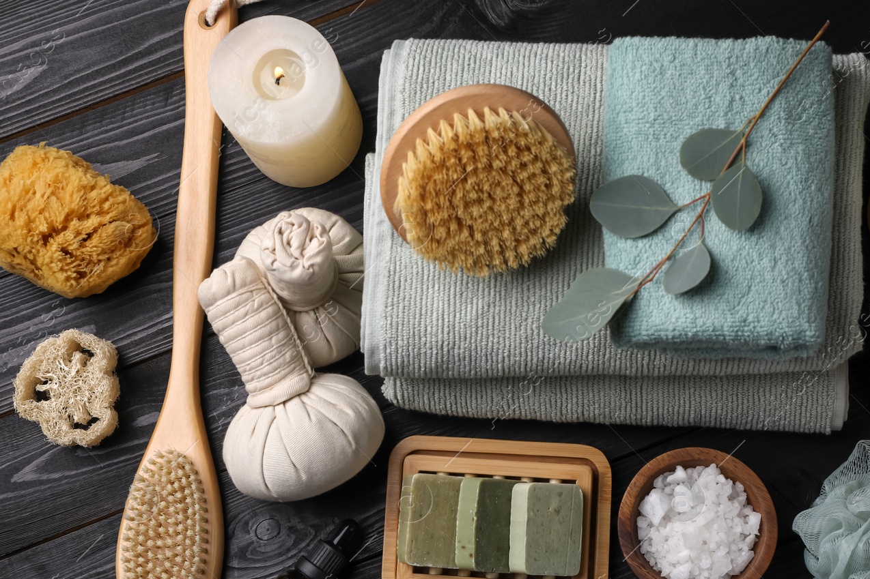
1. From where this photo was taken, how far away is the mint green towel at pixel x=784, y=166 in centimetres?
49 centimetres
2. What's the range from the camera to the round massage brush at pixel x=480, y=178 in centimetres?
48 centimetres
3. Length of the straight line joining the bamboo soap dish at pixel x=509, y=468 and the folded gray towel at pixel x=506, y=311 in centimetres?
11 centimetres
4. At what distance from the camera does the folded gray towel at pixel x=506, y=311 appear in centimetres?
54 centimetres
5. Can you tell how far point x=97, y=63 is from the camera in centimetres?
64 centimetres
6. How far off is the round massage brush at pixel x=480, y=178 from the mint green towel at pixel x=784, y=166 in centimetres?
16 centimetres
